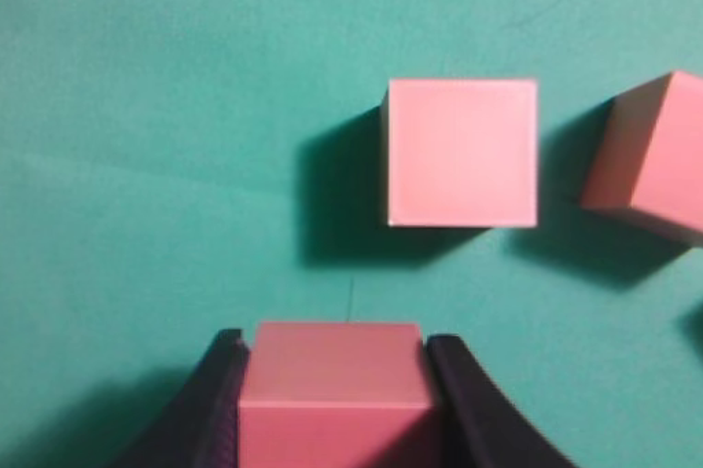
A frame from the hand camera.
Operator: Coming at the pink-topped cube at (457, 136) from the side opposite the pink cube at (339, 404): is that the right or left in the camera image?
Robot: Right.
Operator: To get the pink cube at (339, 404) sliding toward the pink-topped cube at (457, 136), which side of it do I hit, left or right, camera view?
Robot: Left.
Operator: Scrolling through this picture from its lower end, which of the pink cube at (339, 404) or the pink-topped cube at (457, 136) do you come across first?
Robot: The pink cube.
